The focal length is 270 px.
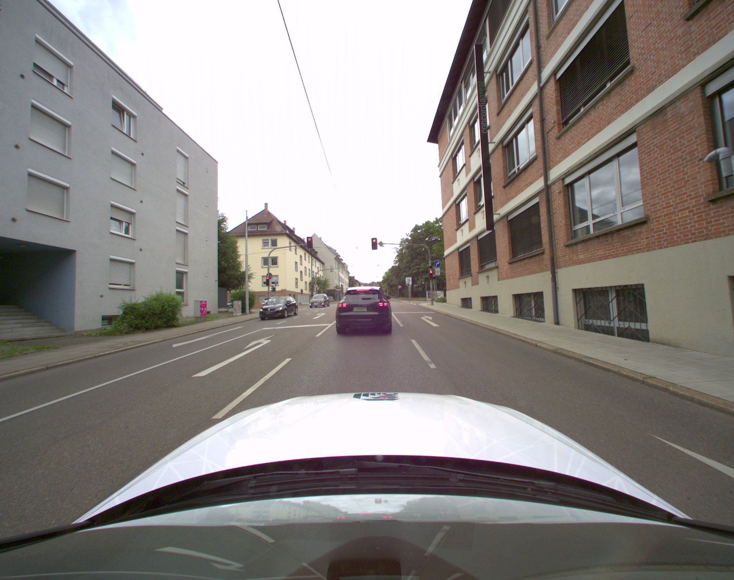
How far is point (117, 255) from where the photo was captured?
14.0 metres

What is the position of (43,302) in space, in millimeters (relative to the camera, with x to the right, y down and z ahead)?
(-14337, 621, 11970)

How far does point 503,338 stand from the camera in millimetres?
8391

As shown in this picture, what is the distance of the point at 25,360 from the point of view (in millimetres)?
7442

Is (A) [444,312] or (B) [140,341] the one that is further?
(A) [444,312]

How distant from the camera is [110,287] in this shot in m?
13.7

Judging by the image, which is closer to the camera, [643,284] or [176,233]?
[643,284]

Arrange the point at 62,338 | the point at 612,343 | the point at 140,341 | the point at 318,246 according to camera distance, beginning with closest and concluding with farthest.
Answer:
the point at 612,343 < the point at 140,341 < the point at 62,338 < the point at 318,246

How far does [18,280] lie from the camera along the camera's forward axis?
12.0 meters

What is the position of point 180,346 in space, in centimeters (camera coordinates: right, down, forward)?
(-634, 190, 907)

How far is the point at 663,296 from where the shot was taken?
242 inches

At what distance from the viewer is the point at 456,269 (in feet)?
70.8

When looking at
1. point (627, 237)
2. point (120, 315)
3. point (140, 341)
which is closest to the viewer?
point (627, 237)

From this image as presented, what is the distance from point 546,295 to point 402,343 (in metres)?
6.30

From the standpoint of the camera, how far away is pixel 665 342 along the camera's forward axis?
6117 mm

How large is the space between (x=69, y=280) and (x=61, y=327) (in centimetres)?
203

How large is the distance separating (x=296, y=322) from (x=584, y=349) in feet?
39.1

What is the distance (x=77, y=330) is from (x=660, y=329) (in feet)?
66.5

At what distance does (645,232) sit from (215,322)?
62.2 feet

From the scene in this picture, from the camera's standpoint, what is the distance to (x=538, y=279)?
426 inches

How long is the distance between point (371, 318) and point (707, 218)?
7.84 meters

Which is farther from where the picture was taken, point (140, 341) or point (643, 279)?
point (140, 341)

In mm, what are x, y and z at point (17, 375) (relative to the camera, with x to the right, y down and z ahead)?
(-8117, 1956, 6287)
